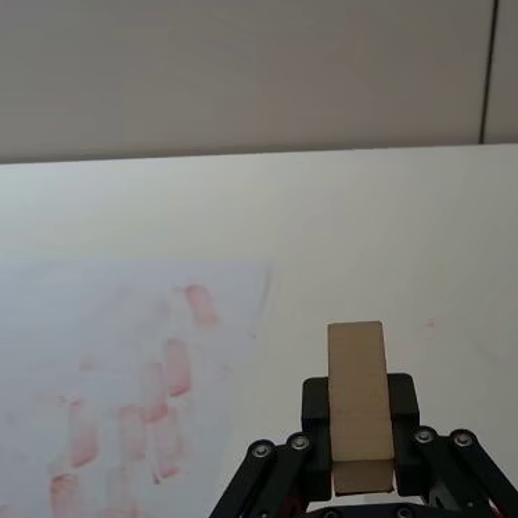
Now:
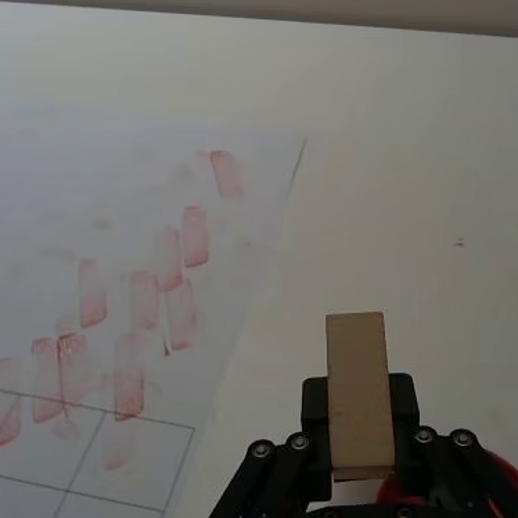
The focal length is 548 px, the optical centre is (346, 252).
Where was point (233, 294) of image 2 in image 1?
[216, 415]
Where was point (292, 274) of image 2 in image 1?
[270, 389]
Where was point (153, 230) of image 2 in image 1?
[137, 365]
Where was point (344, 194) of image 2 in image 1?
[310, 308]
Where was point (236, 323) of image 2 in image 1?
[220, 442]
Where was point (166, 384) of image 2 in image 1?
[158, 511]
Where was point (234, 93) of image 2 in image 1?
[205, 231]
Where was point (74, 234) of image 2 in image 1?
[64, 379]
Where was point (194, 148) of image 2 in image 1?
[172, 285]
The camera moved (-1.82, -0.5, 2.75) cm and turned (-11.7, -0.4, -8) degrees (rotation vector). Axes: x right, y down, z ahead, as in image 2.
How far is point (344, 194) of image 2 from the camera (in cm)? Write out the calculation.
Match in image 1: (310, 308)
Lens distortion: small
With the camera's turn undone = (310, 308) rotated by (11.7, 0.4, 8) degrees = (314, 191)
Parallax in x = 314 − 344 = -30 px
Pixels from centre = 314 − 346 = -32 px
Depth = (focal length × move right − pixels from centre × move ahead) ÷ parallax = (548 × (-1.82) − (-32) × 2.75) ÷ (-30) = (-997.36 − (-88)) ÷ (-30) = -909.36 ÷ (-30) = 30.3 cm
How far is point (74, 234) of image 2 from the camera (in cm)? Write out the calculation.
Match in image 1: (64, 379)
Lens distortion: small
With the camera's turn undone = (64, 379) rotated by (11.7, 0.4, 8) degrees = (67, 226)
Parallax in y = 226 − 234 = -8 px, too small to triangulate
Depth ≈ 29.4 cm
